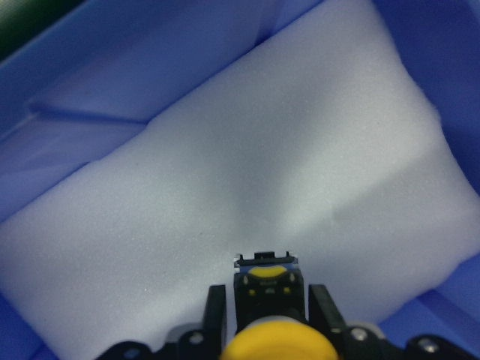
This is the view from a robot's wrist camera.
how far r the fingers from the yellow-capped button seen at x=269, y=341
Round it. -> 5 cm.
